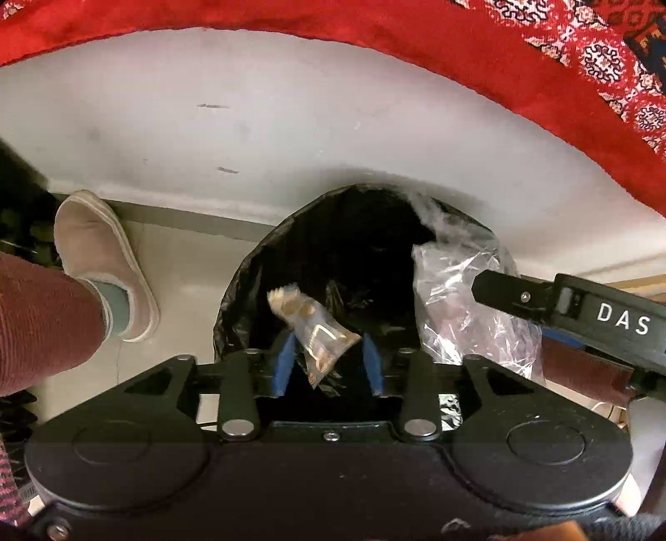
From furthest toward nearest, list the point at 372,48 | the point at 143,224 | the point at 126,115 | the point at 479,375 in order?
the point at 143,224 > the point at 126,115 > the point at 372,48 > the point at 479,375

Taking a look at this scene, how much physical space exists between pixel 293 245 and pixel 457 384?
217 millimetres

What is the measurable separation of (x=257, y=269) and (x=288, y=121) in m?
0.128

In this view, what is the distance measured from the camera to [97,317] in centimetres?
27.1

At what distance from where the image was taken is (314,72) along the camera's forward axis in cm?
17.3

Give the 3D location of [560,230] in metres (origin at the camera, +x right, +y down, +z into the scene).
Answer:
(0.295, -0.043, 0.320)

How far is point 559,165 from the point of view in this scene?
0.206 m

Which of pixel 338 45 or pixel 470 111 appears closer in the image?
pixel 338 45

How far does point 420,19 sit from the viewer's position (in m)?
0.086

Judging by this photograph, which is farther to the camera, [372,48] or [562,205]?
[562,205]

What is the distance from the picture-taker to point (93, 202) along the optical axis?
0.360 meters

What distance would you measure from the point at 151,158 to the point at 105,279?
0.180 meters

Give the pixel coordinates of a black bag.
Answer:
(246,287)

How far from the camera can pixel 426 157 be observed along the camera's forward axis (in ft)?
0.816

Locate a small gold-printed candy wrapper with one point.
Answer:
[316,329]

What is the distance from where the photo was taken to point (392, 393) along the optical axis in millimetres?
91

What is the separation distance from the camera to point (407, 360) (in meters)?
0.097

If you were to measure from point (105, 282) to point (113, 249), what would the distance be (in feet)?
0.213

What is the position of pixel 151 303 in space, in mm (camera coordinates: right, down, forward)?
(-282, 62, 425)
